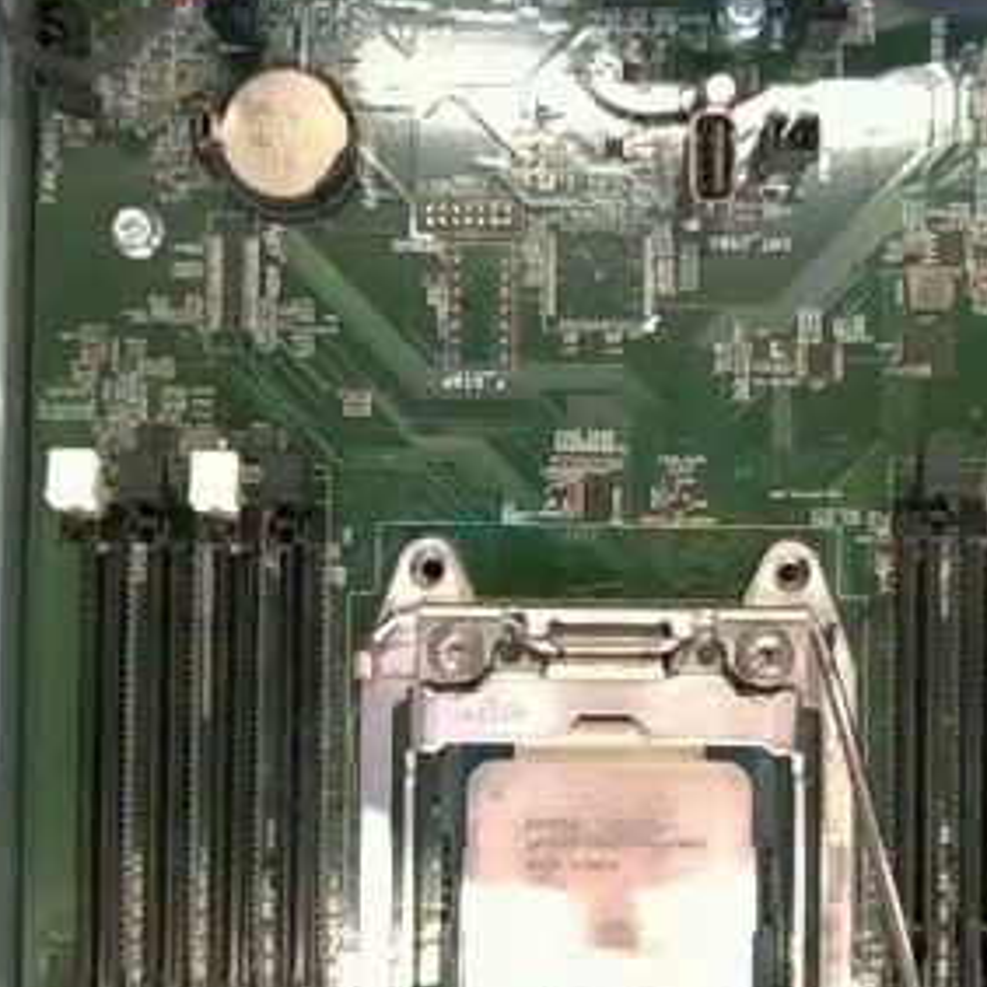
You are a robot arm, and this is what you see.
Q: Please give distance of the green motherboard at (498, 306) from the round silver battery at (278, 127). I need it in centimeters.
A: 4
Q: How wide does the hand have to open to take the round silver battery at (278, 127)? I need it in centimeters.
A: 2
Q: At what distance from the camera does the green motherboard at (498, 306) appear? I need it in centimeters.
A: 22
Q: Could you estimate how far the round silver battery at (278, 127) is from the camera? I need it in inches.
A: 8
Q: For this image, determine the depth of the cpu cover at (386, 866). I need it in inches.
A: 8
